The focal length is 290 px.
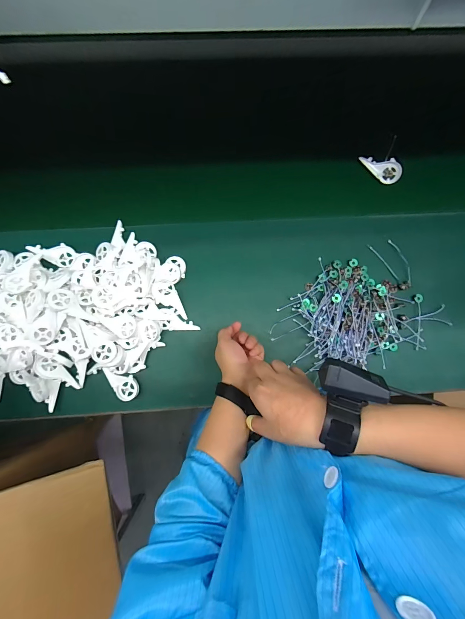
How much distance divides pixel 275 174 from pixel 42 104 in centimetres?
55.1

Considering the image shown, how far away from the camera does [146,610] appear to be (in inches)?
9.15

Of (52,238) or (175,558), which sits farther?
(52,238)

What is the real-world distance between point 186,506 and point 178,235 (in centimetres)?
48.5

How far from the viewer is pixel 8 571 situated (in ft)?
1.307

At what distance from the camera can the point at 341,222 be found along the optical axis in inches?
25.59

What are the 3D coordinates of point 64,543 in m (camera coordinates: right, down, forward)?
(-0.247, 0.344, 0.431)

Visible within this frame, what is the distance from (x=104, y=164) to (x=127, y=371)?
1.751 feet

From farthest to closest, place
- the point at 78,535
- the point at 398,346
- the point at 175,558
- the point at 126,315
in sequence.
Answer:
the point at 398,346 → the point at 126,315 → the point at 78,535 → the point at 175,558

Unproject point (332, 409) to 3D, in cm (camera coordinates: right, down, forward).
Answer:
(10.7, 10.7, 31.3)

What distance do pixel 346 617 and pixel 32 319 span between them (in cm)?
61.2

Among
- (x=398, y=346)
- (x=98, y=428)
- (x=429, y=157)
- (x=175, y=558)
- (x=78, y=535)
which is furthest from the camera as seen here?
(x=98, y=428)

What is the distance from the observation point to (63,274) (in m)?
0.580

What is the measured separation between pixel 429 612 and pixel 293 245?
56.2cm

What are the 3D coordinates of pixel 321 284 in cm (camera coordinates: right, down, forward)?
(18.9, -5.3, 62.2)

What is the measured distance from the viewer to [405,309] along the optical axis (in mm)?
630

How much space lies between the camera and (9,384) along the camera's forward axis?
0.577m

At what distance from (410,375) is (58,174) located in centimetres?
95.1

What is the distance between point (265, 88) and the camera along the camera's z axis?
27.12 inches

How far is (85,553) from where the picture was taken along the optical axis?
1.438 feet

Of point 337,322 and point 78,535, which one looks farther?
point 337,322

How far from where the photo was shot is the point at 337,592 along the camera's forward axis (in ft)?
0.565

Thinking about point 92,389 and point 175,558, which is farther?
point 92,389
